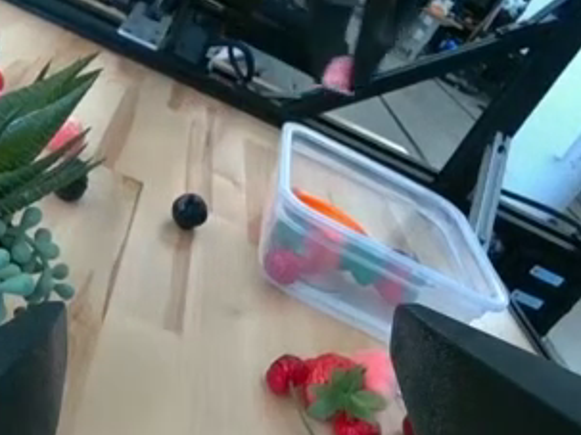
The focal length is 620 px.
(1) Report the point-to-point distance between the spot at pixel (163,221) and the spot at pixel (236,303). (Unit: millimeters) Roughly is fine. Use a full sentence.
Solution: Measured in 3D, the distance from the spot at pixel (163,221) to the spot at pixel (236,303) is 79 mm.
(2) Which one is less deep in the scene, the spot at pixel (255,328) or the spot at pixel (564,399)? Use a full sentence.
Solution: Of the spot at pixel (255,328) and the spot at pixel (564,399), nearest the camera position is the spot at pixel (564,399).
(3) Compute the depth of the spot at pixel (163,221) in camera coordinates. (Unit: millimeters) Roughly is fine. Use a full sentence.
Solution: The spot at pixel (163,221) sits 412 mm from the camera.
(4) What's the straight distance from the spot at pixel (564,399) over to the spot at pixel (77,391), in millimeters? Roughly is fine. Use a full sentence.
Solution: The actual distance between the spot at pixel (564,399) and the spot at pixel (77,391) is close to 226 mm.
